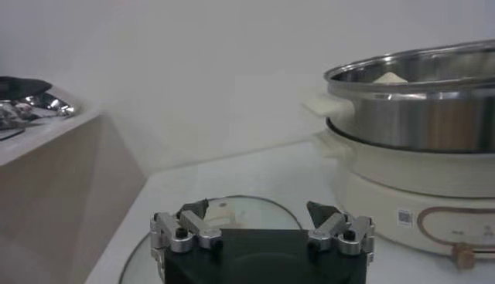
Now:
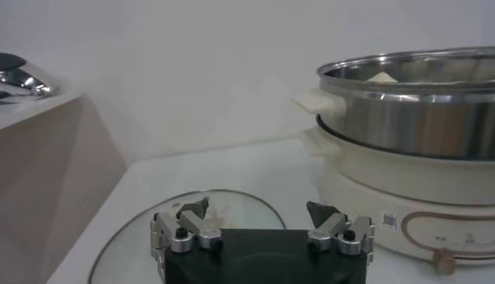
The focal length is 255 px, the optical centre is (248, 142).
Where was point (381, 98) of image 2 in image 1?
[389, 98]
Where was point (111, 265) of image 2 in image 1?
[138, 271]
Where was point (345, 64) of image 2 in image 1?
[351, 67]
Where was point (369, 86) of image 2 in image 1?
[375, 88]
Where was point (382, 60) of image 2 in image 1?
[388, 60]
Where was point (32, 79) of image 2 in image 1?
[57, 101]
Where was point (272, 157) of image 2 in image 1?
[286, 161]
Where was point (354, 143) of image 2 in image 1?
[364, 143]
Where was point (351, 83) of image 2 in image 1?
[357, 86]
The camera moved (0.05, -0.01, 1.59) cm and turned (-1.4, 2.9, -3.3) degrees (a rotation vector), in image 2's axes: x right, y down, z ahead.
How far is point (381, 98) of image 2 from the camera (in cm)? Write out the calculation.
Match in image 1: (389, 98)
Lens distortion: small
With the camera's turn undone = (389, 98) rotated by (1.4, -2.9, 3.3) degrees = (376, 100)
Shift in x = 376 - 381 = -5 px, too small to triangulate
Depth by eye: about 25.9 cm
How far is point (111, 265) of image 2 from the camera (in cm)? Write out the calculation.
Match in image 1: (138, 271)
Lens distortion: small
With the camera's turn undone = (138, 271) rotated by (1.4, -2.9, 3.3) degrees = (117, 259)
Shift in x = 117 - 111 = 6 px, too small to triangulate
Depth by eye: about 36.3 cm
